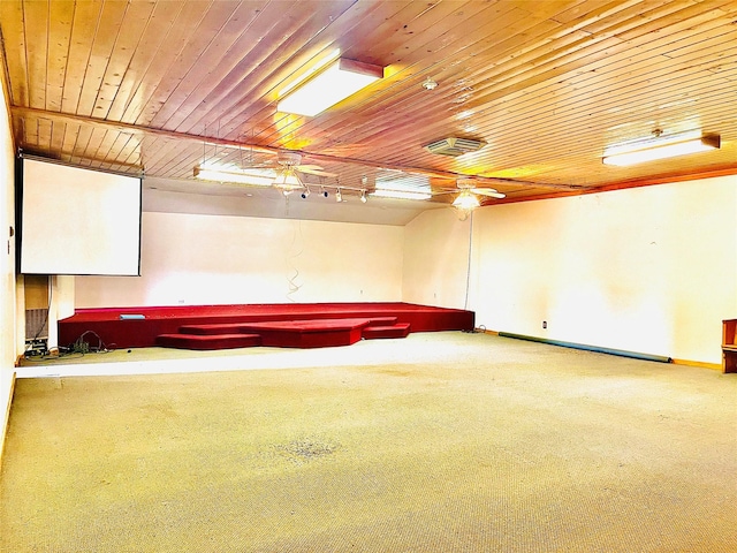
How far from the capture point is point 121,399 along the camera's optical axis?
4.66 meters

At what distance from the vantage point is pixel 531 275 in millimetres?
9148

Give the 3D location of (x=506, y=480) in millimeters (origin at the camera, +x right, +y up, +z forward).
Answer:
(847, -1258, 3029)

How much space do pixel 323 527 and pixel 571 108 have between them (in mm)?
3739

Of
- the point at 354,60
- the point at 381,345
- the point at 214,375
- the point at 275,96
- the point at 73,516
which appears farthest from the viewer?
the point at 381,345

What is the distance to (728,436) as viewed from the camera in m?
3.92

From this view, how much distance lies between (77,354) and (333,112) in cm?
509

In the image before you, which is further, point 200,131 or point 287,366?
point 287,366

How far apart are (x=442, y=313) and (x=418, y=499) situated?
7.56 meters

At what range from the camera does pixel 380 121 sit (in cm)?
455

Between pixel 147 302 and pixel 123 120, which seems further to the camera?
pixel 147 302

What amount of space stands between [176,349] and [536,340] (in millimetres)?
6149

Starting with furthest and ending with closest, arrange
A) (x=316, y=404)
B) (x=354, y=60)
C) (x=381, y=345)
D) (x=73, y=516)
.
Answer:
(x=381, y=345), (x=316, y=404), (x=354, y=60), (x=73, y=516)

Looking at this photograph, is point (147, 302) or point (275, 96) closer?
point (275, 96)

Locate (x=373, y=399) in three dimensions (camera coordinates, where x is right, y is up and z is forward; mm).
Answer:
(51, -1211, 4863)

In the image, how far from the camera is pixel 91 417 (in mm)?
4109

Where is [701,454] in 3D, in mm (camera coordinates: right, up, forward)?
(2390, -1275, 3529)

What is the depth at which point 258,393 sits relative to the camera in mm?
4988

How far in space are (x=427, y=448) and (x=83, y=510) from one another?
215 cm

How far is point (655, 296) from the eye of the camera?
7.27m

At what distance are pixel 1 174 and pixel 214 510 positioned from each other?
8.84ft

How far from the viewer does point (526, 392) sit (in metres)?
5.25

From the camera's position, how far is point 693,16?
2623 mm
